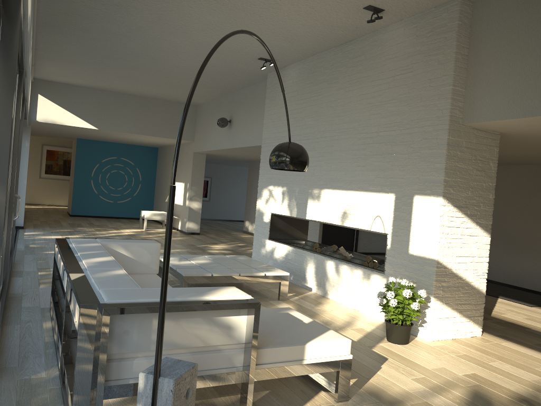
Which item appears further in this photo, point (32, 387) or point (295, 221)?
point (295, 221)

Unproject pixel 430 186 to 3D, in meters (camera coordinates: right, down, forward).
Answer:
(1.46, -0.09, 4.27)

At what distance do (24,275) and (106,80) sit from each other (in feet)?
15.7

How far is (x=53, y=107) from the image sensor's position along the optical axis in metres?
9.63

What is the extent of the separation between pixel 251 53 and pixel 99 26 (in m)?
1.95

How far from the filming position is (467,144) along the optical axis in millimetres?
4249

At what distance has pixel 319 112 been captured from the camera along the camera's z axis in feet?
19.7

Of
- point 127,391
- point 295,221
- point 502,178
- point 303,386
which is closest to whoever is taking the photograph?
point 127,391

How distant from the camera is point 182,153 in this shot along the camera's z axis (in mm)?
11836

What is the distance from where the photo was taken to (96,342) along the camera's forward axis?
6.96ft

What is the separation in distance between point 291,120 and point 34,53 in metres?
4.14

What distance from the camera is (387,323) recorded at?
404cm

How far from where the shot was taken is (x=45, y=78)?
9.35m

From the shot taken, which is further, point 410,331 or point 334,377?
point 410,331

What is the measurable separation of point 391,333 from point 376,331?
13.1 inches

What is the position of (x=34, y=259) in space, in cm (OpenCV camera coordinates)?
(-321, 85, 636)

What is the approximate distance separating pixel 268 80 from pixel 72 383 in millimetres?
5653

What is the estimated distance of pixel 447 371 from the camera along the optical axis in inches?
136

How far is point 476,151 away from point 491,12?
3.92 ft

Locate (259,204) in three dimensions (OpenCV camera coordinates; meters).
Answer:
(-0.17, 0.12, 7.36)

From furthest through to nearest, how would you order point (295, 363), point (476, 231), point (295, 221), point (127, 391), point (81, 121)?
point (81, 121), point (295, 221), point (476, 231), point (295, 363), point (127, 391)

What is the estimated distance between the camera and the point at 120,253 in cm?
409
